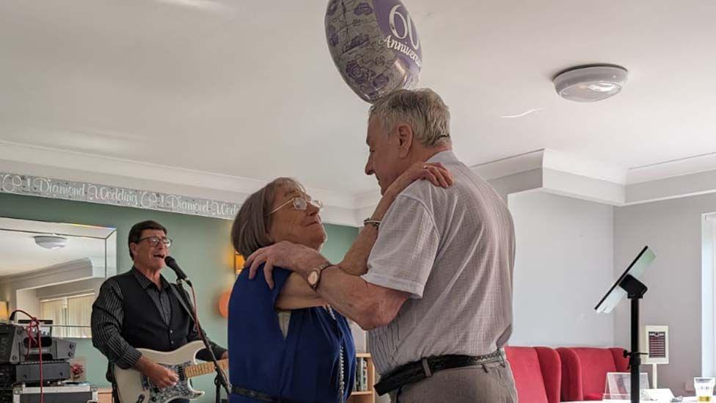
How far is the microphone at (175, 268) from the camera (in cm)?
366.4
